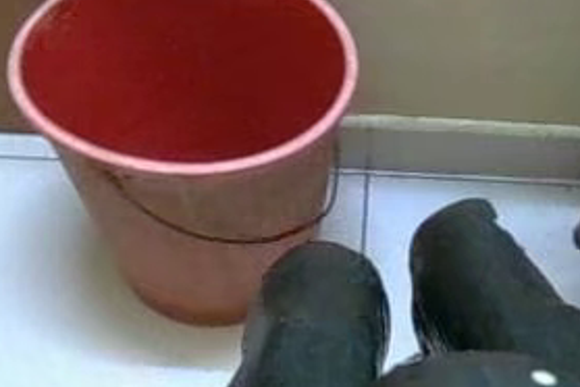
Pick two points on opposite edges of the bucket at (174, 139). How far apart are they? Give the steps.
Actual size ≈ 26.6 cm
Endpoints: (81, 197), (347, 34)
Size in pixels = √((347 - 81)² + (197 - 34)²) = 312 px
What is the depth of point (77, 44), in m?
0.789
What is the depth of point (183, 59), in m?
0.858
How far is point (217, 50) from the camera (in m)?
0.848
